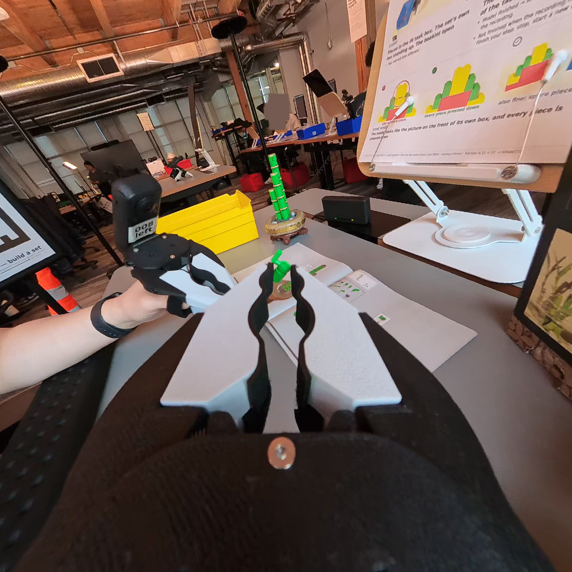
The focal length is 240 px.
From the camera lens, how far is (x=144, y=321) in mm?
337

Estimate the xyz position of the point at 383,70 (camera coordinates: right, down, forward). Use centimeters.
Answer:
(14.7, -32.4, 36.2)

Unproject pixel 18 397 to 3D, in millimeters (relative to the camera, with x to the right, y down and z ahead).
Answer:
(-565, 236, 507)

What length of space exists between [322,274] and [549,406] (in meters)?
0.290

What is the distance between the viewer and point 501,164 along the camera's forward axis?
23.4 cm

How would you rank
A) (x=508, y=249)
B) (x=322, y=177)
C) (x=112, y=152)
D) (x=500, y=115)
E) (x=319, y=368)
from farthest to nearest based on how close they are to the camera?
(x=112, y=152)
(x=322, y=177)
(x=508, y=249)
(x=500, y=115)
(x=319, y=368)

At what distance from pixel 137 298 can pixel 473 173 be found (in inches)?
16.45

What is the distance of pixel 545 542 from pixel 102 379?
1.524 ft

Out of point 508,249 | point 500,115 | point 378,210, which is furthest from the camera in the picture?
point 378,210

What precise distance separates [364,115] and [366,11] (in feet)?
11.455

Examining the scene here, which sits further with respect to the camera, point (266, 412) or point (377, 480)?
point (266, 412)

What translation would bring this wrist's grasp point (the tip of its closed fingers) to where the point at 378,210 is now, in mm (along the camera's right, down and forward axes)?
(233, -176, 445)

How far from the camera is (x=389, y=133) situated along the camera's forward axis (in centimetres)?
36.1

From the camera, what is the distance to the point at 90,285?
9.329 feet

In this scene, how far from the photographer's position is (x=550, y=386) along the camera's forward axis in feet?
0.655

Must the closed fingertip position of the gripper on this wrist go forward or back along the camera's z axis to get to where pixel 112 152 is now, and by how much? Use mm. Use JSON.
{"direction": "forward", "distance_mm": 4696}

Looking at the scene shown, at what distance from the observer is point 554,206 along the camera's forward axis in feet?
0.576

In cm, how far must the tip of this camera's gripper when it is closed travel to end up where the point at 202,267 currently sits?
17.2

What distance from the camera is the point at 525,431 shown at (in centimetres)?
18.1

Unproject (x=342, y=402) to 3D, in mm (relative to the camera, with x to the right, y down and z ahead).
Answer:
(15, 31, 65)

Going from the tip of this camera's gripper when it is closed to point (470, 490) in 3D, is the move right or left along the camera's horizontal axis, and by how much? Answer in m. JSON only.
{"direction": "right", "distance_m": 0.038}

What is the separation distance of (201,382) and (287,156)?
3.837 metres

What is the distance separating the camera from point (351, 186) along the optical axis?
320.3 centimetres

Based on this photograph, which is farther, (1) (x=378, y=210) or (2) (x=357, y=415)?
(1) (x=378, y=210)

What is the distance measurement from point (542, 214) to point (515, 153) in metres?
1.761

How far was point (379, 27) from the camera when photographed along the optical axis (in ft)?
1.188
